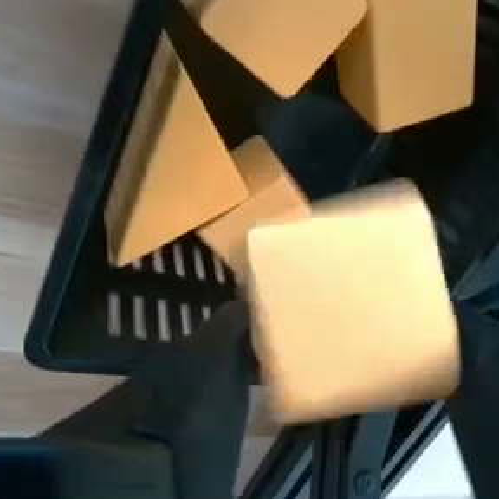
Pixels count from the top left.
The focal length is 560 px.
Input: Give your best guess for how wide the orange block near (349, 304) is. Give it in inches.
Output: About 1.3 inches.
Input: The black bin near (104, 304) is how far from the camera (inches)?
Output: Maybe 5.8 inches.
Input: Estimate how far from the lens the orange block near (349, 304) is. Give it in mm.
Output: Roughly 90 millimetres.
